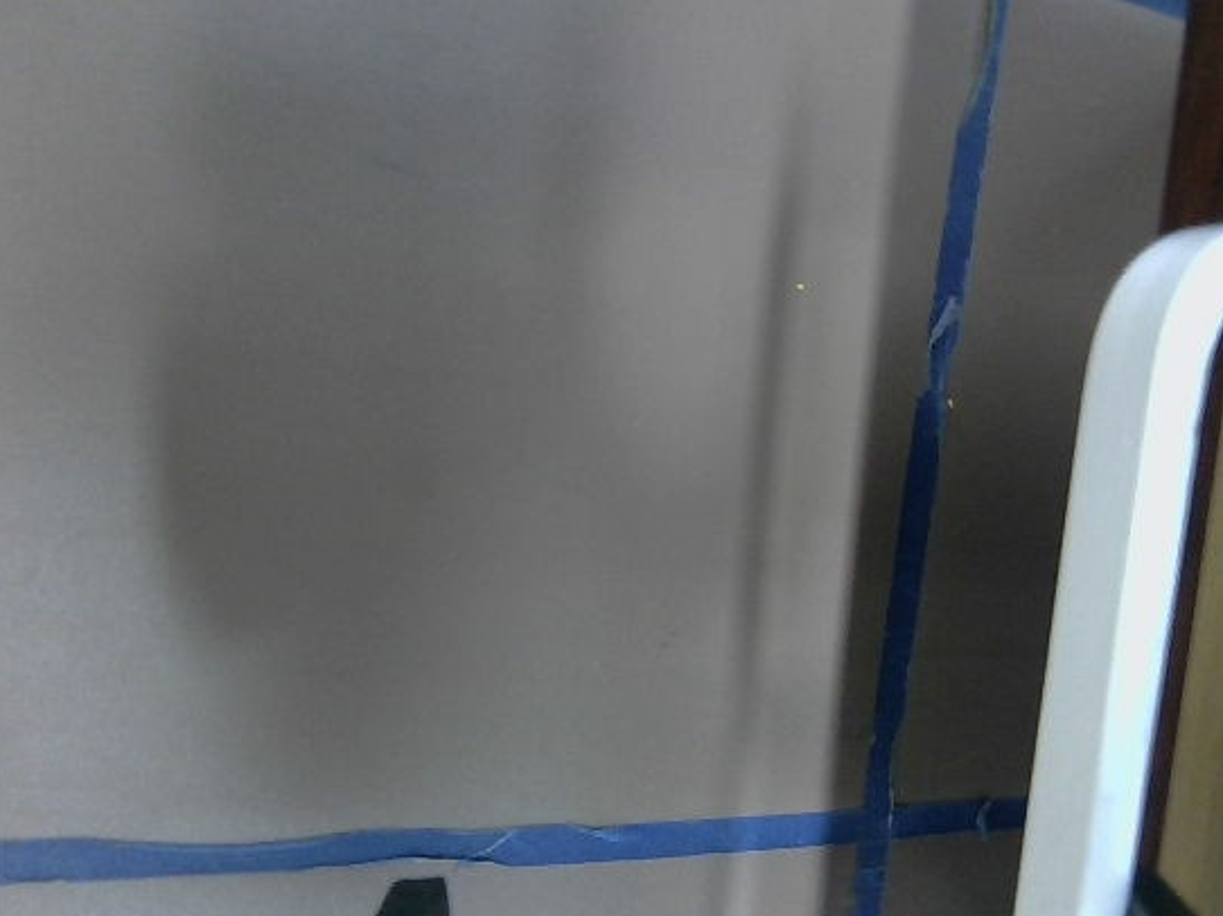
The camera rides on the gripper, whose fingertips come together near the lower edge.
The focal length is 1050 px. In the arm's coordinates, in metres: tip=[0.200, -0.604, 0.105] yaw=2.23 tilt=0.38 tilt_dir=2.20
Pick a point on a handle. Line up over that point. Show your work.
Handle: pixel (1115, 655)
Spot straight below the gripper: (568, 700)
Gap right in the image ~ 0.032 m
Gap up in the image ~ 0.043 m
Image right, in the arm's axes = (cos(yaw), sin(yaw)) = (cos(2.23), sin(2.23)) = (-0.612, 0.790)
Image up, in the arm's axes = (-sin(yaw), cos(yaw)) = (-0.790, -0.612)
Move = gap right * image right + gap up * image up = 0.032 * (-0.612, 0.790) + 0.043 * (-0.790, -0.612) = (-0.054, -0.001) m
Goal = tip + move = (0.200, -0.604) + (-0.054, -0.001) = (0.146, -0.605) m
Length of the move = sqrt((-0.054)**2 + (-0.001)**2) = 0.054 m
Lined up already (within 0.02 m)? 0.054 >= 0.02, so no
